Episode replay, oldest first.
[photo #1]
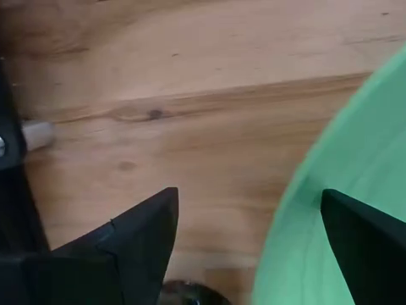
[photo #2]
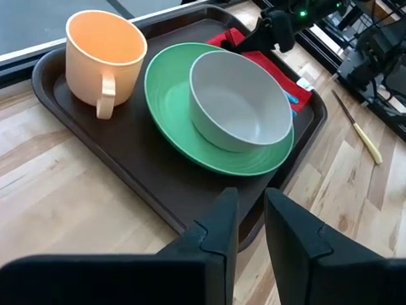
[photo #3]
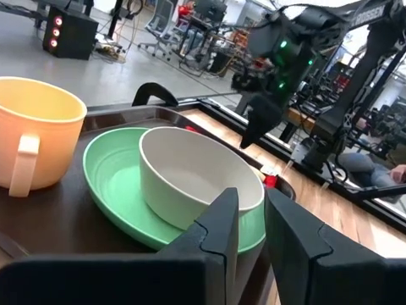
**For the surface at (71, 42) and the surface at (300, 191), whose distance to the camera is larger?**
The surface at (71, 42).

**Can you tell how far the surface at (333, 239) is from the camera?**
2.5 inches.

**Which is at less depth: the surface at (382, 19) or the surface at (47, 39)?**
The surface at (382, 19).

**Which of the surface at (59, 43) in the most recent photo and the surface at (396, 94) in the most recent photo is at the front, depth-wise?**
The surface at (59, 43) in the most recent photo.

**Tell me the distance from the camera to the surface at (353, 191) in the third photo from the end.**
4.5 inches.

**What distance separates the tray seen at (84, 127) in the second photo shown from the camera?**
14.0 inches.

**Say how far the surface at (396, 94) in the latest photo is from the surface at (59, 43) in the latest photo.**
188.3 inches.

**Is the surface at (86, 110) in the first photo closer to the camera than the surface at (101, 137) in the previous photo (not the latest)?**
Yes.

